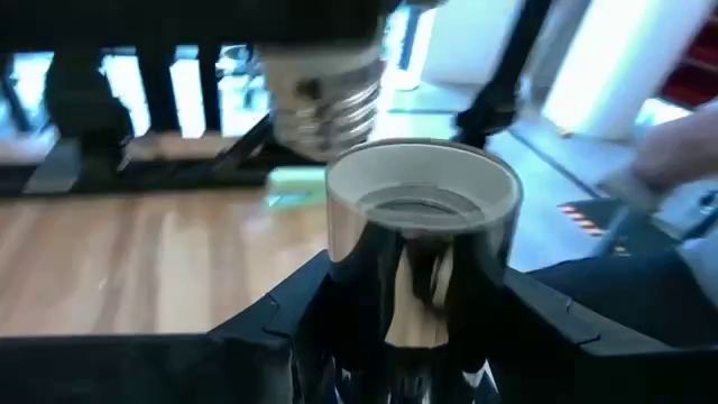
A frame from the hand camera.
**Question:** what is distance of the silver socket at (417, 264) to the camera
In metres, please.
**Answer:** ~0.072 m

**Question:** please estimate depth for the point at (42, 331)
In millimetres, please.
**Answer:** ~368 mm

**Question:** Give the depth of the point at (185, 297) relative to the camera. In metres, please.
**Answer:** ~0.429 m

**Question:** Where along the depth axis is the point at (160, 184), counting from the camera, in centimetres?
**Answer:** ~57.5 cm

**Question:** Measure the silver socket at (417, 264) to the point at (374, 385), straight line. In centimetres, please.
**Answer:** ~3.4 cm

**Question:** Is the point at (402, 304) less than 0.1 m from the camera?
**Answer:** yes

